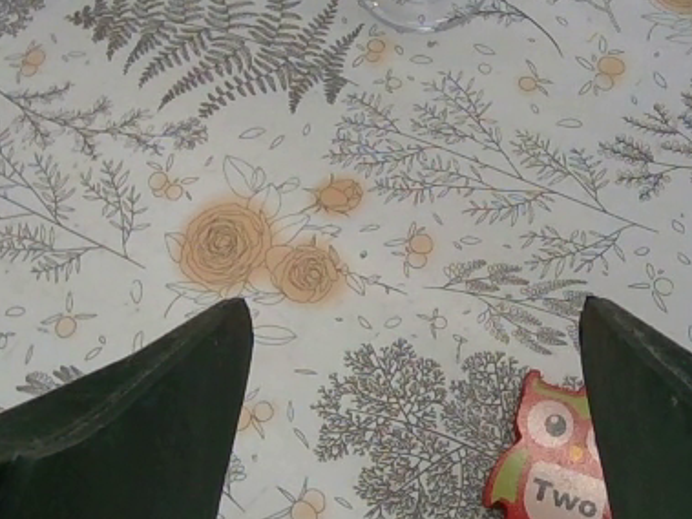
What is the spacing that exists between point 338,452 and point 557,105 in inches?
7.36

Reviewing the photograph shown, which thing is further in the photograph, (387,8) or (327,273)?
(387,8)

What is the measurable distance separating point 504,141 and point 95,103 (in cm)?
20.4

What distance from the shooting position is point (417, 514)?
0.281m

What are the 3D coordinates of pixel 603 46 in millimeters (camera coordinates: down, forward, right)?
(-105, 339, 127)

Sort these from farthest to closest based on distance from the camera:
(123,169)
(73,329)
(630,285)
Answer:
1. (123,169)
2. (73,329)
3. (630,285)

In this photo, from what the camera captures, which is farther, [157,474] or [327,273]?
[327,273]

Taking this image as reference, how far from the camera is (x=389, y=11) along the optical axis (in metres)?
0.363

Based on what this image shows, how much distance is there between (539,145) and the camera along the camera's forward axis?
0.326m

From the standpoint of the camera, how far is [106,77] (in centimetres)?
37.3

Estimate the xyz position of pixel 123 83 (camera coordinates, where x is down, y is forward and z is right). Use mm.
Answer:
(-89, 371, -112)

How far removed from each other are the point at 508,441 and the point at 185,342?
198 millimetres

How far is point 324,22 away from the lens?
1.204 ft

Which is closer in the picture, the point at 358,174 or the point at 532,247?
the point at 532,247

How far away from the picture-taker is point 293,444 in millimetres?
298

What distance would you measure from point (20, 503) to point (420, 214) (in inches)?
10.42

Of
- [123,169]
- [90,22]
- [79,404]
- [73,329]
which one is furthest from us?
[90,22]

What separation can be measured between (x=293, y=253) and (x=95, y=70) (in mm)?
149

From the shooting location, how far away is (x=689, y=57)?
330 mm

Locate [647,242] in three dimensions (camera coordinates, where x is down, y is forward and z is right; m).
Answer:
(-0.007, 0.303, 0.132)

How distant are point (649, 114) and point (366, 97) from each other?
0.136 meters

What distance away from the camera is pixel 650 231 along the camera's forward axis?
30.5 centimetres

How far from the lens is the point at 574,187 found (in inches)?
12.48
